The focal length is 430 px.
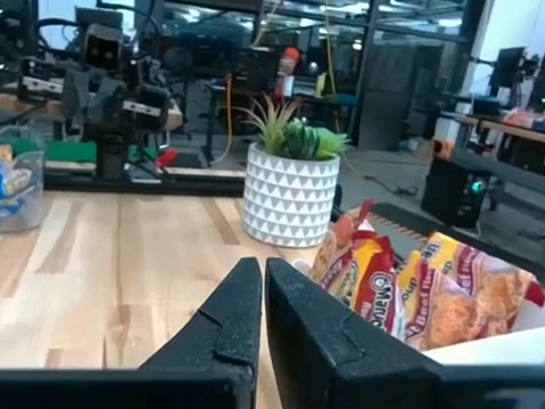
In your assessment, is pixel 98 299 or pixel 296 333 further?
pixel 98 299

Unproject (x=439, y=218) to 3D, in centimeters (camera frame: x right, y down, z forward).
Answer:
(140.9, 11.8, 382.1)

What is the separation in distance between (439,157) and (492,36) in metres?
2.119

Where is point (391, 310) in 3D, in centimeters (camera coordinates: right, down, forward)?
(7.8, 7.0, 29.3)

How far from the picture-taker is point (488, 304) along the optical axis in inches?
14.48

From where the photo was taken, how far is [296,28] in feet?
16.650

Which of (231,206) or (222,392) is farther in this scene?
(231,206)

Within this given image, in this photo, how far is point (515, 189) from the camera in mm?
3851

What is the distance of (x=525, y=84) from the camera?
3905 millimetres

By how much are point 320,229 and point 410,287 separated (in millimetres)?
257

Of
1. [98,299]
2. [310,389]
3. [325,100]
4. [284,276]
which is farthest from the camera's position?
[325,100]

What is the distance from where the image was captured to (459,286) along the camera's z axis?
0.388 m

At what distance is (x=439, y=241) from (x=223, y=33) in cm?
447.5

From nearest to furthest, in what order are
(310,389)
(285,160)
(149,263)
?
(310,389)
(149,263)
(285,160)

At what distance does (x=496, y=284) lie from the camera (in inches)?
14.88

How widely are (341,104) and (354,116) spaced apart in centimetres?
30.8

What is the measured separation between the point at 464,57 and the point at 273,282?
615.9cm

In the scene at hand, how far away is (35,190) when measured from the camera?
543 mm

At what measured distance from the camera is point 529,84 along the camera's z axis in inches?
153.15

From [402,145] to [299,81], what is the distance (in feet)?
6.121

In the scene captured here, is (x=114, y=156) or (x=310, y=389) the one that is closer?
(x=310, y=389)

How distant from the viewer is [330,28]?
519.1 cm

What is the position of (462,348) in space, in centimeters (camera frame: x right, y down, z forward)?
(12.6, 9.7, 30.1)
